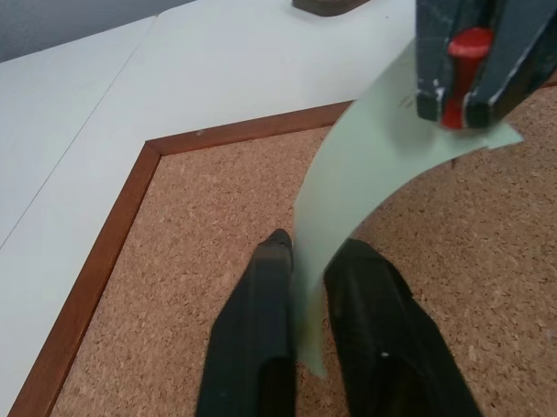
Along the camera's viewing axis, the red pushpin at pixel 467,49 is 0.056 metres out.
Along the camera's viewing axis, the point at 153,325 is 0.146 metres out.
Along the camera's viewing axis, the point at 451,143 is 0.064 metres out.
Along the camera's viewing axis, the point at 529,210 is 0.134 metres out.
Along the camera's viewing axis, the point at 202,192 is 0.195 metres out.
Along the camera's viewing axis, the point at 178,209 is 0.191 metres out.
